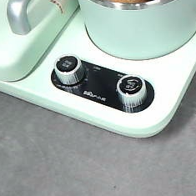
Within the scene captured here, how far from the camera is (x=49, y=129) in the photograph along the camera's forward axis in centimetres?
50.0

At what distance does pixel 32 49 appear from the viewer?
47.6 centimetres

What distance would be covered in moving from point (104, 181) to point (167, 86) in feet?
0.444

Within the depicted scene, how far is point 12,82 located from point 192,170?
0.814 feet

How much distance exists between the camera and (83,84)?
18.12 inches

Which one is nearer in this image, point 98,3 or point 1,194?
point 98,3

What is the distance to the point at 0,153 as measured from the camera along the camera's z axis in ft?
1.609

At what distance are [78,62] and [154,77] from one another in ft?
0.304

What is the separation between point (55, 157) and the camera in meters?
0.473

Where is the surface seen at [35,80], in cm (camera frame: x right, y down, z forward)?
(-7.7, -2.1, 47.8)

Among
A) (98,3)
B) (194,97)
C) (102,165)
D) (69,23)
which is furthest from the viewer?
(69,23)

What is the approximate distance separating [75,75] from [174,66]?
11.9 centimetres

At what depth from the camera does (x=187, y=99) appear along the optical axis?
1.611ft

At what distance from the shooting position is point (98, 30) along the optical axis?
462 millimetres

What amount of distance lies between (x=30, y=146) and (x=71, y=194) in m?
0.091

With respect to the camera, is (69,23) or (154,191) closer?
(154,191)

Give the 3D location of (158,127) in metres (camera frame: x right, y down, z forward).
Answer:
(0.068, 0.034, 0.424)

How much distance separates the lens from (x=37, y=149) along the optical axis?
0.485 m

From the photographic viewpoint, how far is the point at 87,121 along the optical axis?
1.502 feet

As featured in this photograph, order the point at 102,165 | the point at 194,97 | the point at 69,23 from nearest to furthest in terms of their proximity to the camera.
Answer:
the point at 102,165 → the point at 194,97 → the point at 69,23

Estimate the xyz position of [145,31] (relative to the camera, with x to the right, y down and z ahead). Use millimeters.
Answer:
(54, -75, 432)

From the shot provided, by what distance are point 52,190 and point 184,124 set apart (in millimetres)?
184
